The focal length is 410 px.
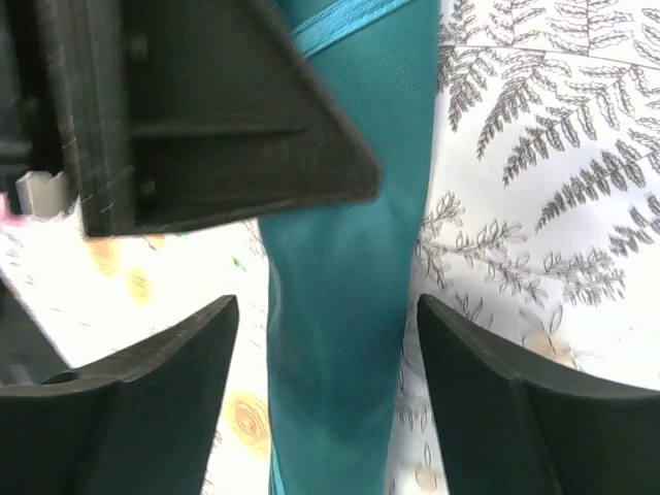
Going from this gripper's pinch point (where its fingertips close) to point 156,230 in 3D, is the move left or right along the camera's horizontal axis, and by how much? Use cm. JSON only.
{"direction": "left", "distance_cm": 3.8}

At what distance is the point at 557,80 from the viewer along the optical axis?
122 mm

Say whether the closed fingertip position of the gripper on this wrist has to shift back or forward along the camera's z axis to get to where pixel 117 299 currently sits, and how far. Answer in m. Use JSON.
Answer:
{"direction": "forward", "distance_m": 0.111}

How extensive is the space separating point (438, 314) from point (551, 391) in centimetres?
6.1

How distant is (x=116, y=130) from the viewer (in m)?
0.077

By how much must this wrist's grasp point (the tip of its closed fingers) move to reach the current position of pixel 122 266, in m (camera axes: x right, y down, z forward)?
(-0.128, -0.010, 0.102)

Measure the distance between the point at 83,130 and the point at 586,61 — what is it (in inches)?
5.24

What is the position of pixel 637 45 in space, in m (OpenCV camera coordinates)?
(0.085, -0.057, 0.111)

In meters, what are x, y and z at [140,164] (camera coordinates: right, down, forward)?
(-0.044, -0.020, 0.094)

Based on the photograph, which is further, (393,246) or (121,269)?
(121,269)

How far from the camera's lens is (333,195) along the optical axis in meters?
0.124

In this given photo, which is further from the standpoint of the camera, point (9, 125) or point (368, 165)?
point (368, 165)

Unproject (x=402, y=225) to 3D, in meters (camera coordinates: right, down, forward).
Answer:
(0.026, -0.010, 0.146)

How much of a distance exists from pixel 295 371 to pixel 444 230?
0.075 meters

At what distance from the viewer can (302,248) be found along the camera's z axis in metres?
0.136

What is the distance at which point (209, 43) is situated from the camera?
0.090m

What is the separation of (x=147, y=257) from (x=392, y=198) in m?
0.161

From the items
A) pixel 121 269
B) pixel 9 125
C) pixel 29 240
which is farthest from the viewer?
pixel 29 240

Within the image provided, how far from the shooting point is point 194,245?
0.215m

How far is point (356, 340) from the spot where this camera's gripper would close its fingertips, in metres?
0.017

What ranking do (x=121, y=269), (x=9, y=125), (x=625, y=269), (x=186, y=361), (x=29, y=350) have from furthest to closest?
1. (x=29, y=350)
2. (x=121, y=269)
3. (x=625, y=269)
4. (x=186, y=361)
5. (x=9, y=125)

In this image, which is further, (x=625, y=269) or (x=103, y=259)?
(x=103, y=259)

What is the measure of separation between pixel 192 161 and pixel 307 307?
6.4 centimetres

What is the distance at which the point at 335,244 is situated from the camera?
13.8cm

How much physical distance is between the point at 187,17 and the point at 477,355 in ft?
0.321

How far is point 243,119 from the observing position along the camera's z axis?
10.0cm

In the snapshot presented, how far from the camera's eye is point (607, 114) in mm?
117
